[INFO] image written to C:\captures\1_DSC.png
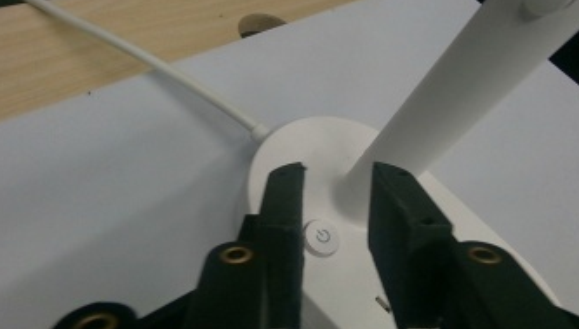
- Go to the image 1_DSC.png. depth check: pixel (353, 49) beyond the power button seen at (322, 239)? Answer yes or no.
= Yes
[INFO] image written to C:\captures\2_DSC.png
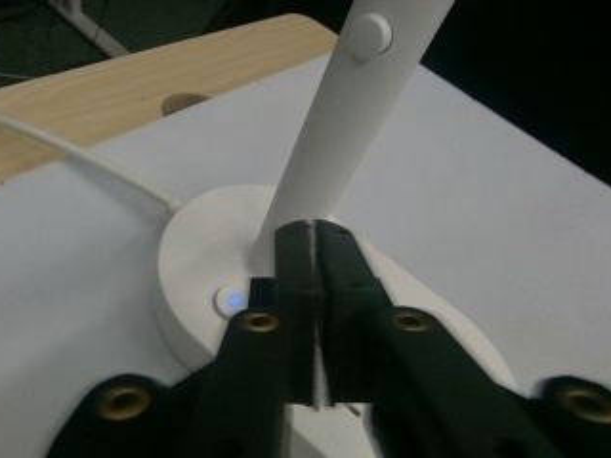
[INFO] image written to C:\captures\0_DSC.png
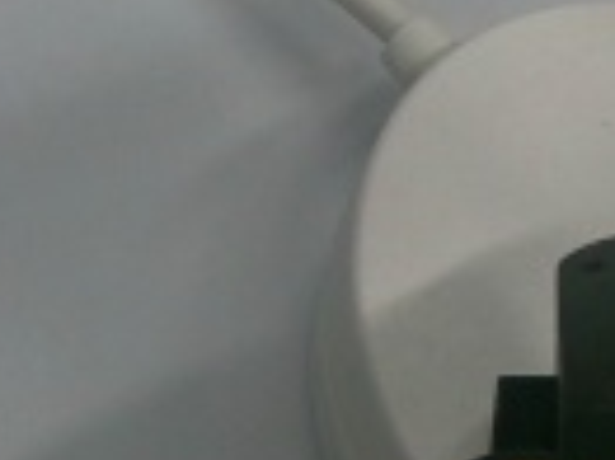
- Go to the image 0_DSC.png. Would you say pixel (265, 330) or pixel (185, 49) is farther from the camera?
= pixel (185, 49)
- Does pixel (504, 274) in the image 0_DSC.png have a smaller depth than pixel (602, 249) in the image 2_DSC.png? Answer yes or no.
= Yes
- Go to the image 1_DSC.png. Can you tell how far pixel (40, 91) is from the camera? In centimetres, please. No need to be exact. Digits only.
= 21
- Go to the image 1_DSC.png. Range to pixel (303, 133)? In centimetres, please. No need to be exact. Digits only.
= 18
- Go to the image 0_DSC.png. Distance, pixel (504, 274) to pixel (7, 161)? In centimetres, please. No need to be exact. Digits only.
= 7
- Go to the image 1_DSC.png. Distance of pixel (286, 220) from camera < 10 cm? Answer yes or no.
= Yes
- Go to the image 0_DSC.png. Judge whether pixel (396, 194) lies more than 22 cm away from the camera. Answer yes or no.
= No
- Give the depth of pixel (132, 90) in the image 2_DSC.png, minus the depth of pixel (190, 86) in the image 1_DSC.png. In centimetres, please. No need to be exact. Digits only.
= 10
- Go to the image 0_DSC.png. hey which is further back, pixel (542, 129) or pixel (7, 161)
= pixel (7, 161)
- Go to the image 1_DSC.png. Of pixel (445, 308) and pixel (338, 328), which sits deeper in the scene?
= pixel (338, 328)
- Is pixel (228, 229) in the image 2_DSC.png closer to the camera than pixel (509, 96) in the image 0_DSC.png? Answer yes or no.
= No
